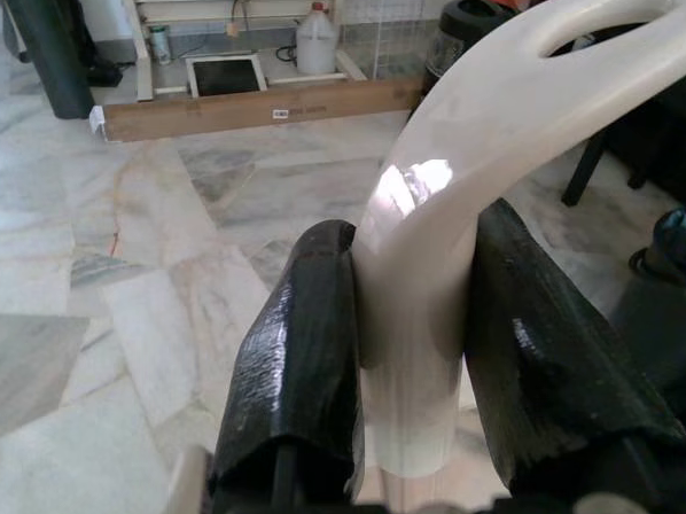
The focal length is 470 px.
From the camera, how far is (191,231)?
3.790 ft

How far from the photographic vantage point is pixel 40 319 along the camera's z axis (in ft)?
3.138

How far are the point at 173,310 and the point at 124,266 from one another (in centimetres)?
18.7

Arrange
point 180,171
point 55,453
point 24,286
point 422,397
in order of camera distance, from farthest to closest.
point 180,171, point 24,286, point 55,453, point 422,397

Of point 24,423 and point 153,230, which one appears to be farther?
point 153,230

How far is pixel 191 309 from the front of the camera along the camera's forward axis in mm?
988

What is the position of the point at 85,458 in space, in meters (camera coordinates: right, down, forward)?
(-0.426, 0.333, 0.779)

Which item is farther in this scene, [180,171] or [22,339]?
[180,171]

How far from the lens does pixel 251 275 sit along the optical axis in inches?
41.81

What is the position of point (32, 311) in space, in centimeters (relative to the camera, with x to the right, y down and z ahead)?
(-64.3, 11.2, 96.9)

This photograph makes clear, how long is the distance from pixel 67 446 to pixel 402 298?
916mm

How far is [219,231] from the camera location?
1.160m

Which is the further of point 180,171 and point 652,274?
point 180,171

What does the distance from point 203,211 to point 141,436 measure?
1.929 feet

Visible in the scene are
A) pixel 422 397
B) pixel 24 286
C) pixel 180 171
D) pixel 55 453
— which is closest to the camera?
pixel 422 397

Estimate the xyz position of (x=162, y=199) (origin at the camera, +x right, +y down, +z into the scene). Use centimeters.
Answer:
(-48.2, -15.6, 123.7)

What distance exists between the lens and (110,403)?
0.843 m

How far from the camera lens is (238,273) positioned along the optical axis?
3.496ft

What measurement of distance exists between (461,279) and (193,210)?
121.8 centimetres

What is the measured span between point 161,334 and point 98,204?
0.482m

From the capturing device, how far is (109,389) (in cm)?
86.1

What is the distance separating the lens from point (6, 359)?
0.894 m

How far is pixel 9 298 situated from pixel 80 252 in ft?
0.546
